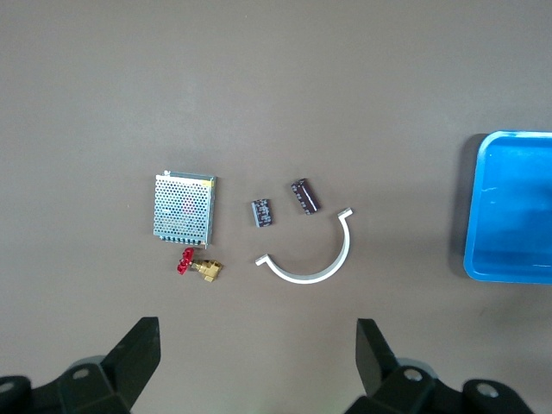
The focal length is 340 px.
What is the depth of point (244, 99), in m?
0.59
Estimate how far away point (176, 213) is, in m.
0.60
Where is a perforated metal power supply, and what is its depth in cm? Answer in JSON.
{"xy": [185, 196], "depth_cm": 58.8}
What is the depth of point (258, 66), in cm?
58.1
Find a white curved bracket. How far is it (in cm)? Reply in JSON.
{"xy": [304, 279], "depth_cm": 62.0}
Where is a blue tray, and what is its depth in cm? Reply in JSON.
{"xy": [509, 241], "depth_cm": 61.1}
